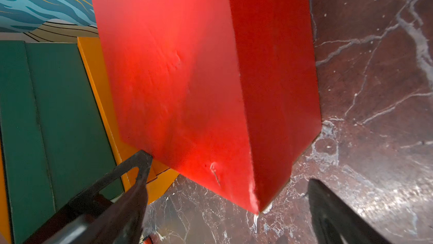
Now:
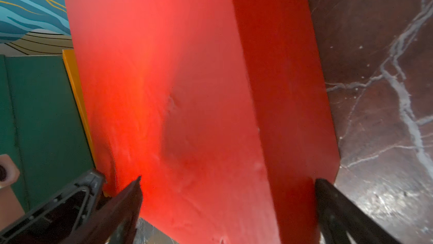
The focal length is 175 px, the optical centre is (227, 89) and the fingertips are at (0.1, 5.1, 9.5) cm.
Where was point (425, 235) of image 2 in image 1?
out of view
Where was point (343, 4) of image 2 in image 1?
out of view
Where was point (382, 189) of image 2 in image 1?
[400, 140]
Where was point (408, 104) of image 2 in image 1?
[425, 50]
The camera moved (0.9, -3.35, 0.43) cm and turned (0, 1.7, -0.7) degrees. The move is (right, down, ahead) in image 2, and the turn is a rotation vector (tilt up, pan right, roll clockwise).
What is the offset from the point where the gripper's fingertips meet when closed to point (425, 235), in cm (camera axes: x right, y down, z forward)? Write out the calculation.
Match in image 1: out of view, so can't triangulate
Depth by eye ≈ 12.4 cm
Right of the camera ≈ 14.1 cm
Down from the camera ≈ 9.6 cm
From the fingertips = (right, down, depth) − fingertips = (14.1, 9.6, 12.4) − (0.1, 5.1, 9.5) = (14.0, 4.5, 2.9) cm
Between the fingers? no
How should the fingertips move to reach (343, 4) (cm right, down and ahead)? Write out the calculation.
Match in image 1: out of view, so can't triangulate
Depth by eye ≈ 13.6 cm
Right of the camera ≈ 9.1 cm
Down from the camera ≈ -6.2 cm
From the fingertips = (right, down, depth) − fingertips = (9.1, -6.2, 13.6) − (0.1, 5.1, 9.5) = (9.0, -11.3, 4.1) cm
Between the fingers? no
